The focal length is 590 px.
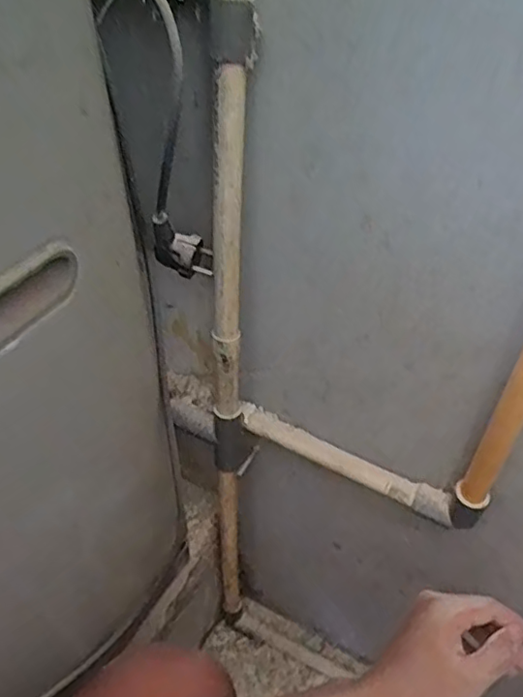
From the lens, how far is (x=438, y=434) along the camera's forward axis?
20.35 inches

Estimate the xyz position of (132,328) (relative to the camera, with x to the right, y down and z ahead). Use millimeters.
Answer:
(-100, -15, 455)

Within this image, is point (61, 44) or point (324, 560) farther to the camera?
point (324, 560)

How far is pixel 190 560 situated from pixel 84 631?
0.225m

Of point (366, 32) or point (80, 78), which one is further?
point (366, 32)

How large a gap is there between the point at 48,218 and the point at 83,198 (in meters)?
0.036

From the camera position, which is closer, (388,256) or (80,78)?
(80,78)

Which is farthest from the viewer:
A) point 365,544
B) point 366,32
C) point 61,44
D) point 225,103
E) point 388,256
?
point 365,544

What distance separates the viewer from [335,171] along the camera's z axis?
0.419 metres

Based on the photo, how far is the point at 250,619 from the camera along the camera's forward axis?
89.1 centimetres

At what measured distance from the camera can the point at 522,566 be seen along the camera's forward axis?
0.564 meters

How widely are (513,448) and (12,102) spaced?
437 millimetres

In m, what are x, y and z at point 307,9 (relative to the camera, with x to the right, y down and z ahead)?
(0.028, -0.209, 0.358)

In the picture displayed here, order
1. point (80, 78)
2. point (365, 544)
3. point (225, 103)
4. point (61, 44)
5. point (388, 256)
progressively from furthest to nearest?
point (365, 544), point (388, 256), point (225, 103), point (80, 78), point (61, 44)

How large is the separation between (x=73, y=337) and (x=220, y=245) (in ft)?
0.442

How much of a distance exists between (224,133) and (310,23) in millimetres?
86

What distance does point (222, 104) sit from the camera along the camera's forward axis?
0.386 meters

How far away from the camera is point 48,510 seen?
436mm

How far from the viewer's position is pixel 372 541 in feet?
2.281

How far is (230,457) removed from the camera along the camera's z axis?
0.641 meters

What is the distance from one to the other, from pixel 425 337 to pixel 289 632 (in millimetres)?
631

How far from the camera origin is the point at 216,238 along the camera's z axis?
456mm

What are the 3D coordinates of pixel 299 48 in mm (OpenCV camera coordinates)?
(25, -193, 376)
